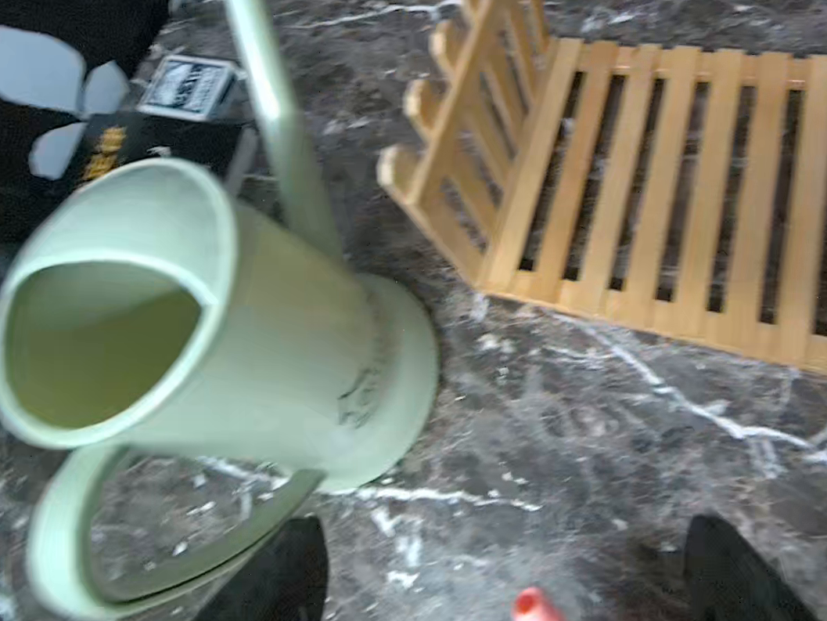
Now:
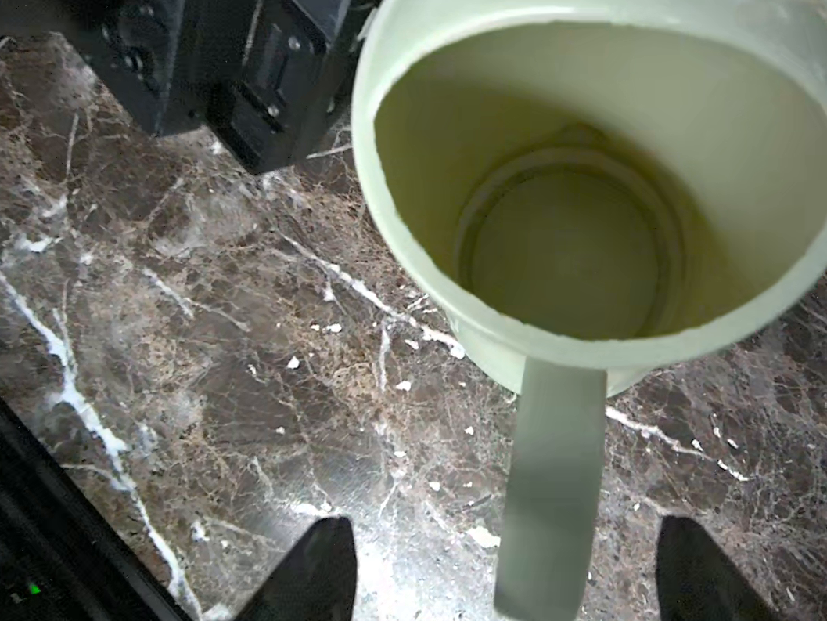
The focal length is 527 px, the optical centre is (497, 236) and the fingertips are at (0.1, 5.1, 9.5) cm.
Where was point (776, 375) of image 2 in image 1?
[541, 411]
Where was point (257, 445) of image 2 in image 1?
out of view
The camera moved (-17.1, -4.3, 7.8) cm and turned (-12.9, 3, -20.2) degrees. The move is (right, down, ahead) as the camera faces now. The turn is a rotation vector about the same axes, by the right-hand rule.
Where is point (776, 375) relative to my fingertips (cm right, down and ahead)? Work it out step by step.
In image 1: (541, 411)
Lens distortion: small
With the camera's turn undone = (541, 411) rotated by (12.9, -3, 20.2) degrees = (472, 288)
Disparity in x = 472 - 776 = -304 px
Pixels from centre = 472 - 497 = -25 px
Depth = (focal length × move right - pixels from centre × move ahead) / disparity = (527 × (-17.1) - (-25) × 7.8) / (-304) = (-9011.7 - (-195)) / (-304) = -8816.7 / (-304) = 29.0 cm
Right of the camera ≈ 15.4 cm
Down from the camera ≈ 7.1 cm
Offset = (right, down, depth) - fingertips = (15.4, 7.1, 29.0) - (0.1, 5.1, 9.5) = (15.3, 2.0, 19.5) cm
Would the fingertips close on that exact spot? no
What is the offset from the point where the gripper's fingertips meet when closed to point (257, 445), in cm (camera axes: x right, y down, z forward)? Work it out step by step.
In image 1: out of view, so can't triangulate
Depth by eye ≈ 31.0 cm
Right of the camera ≈ -14.2 cm
Down from the camera ≈ 11.4 cm
Offset = (right, down, depth) - fingertips = (-14.2, 11.4, 31.0) - (0.1, 5.1, 9.5) = (-14.3, 6.3, 21.5) cm
Would the fingertips close on that exact spot? no
